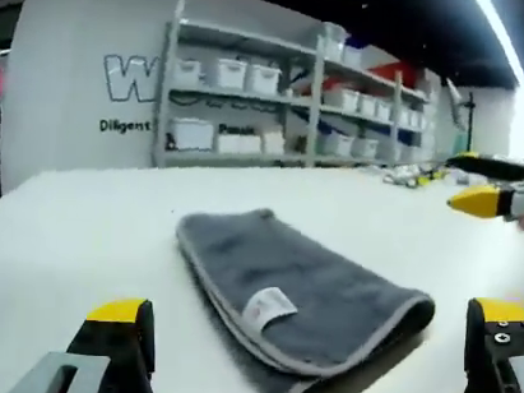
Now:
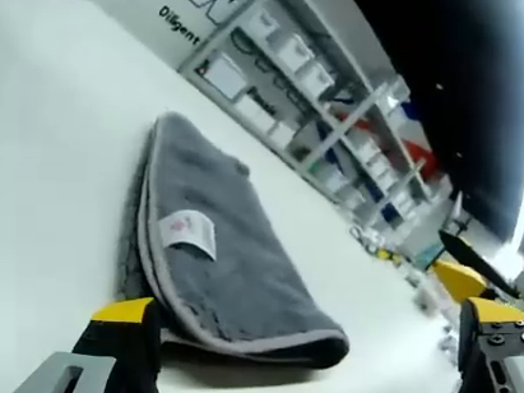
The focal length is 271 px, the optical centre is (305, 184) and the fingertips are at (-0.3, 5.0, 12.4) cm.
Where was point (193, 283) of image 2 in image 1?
[295, 341]
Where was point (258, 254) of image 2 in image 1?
[325, 279]
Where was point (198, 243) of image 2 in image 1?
[278, 312]
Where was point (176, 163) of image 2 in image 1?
[219, 260]
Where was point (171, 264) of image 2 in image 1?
[273, 341]
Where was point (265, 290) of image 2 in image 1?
[348, 302]
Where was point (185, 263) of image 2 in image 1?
[280, 332]
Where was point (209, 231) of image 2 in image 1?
[280, 296]
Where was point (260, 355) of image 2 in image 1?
[369, 355]
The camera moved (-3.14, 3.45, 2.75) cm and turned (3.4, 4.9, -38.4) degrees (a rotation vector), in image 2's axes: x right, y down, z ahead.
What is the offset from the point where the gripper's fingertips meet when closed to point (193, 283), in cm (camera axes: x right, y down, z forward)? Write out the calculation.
Same point in image 1: (295, 341)
Lens distortion: too large to triangulate
Estimated depth: about 13.5 cm
Right of the camera: about -6.3 cm
Down from the camera: about 5.6 cm
From the fingertips = (right, down, depth) - fingertips = (-6.3, 5.6, 13.5) - (-0.3, 5.0, 12.4) = (-6.0, 0.6, 1.1) cm
Is that point where the fingertips would close? no
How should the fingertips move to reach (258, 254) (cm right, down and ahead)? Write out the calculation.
Same point in image 1: (325, 279)
Lens distortion: small
With the camera's turn undone = (325, 279) rotated by (-3.4, -4.9, 38.4) degrees = (233, 281)
Shift in y = 281 - 254 = 27 px
Pixels from centre = 281 - 184 = 97 px
Depth = (focal length * move down - pixels from centre * move ahead) / shift = (271 * 3.45 - 97 * 2.75) / 27 = (934.95 - 266.75) / 27 = 668.2 / 27 = 24.7 cm
Right of the camera: about -4.5 cm
Down from the camera: about 6.6 cm
From the fingertips = (right, down, depth) - fingertips = (-4.5, 6.6, 24.7) - (-0.3, 5.0, 12.4) = (-4.2, 1.6, 12.3) cm
Is that point where the fingertips would close? no
